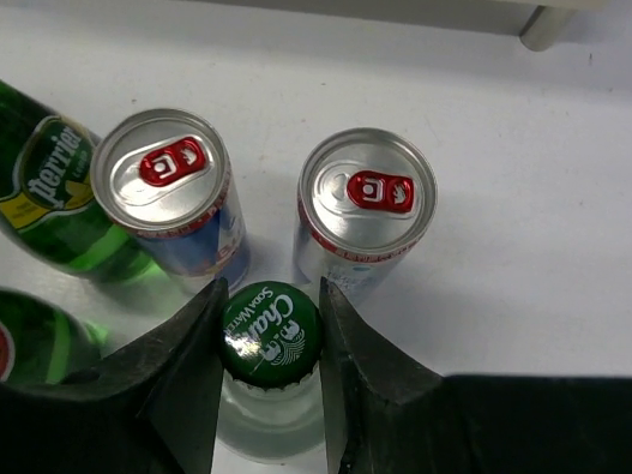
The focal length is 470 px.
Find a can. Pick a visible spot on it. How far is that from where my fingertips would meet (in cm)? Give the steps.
Where the fingertips would meet: at (273, 293), depth ≈ 14.9 cm
Can: at (162, 172), depth ≈ 17.7 cm
Forward = object depth - fingertip depth = 17.7 - 14.9 = 2.8 cm
Right of the fingertips ≈ -4.3 cm
Down from the fingertips ≈ -4.2 cm
Straight-line distance = √(forward² + right² + down²) = √(2.8² + (-4.3)² + (-4.2)²) = 6.6 cm
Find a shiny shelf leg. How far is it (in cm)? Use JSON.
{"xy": [546, 33], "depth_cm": 34.2}
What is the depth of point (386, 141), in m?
0.182
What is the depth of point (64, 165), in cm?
19.0
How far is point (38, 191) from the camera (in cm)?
18.7
